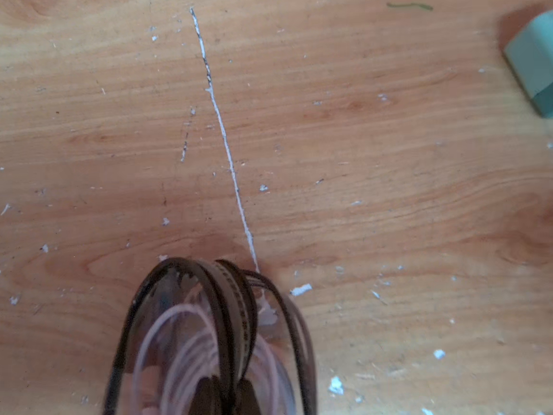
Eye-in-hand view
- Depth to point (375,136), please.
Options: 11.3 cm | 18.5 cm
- 18.5 cm
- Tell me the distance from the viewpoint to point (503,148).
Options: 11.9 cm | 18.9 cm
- 18.9 cm
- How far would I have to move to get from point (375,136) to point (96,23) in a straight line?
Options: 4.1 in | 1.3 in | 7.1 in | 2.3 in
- 7.1 in
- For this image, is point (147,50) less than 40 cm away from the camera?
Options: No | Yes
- Yes
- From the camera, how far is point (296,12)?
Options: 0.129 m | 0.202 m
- 0.202 m
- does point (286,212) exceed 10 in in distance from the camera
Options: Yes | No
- No
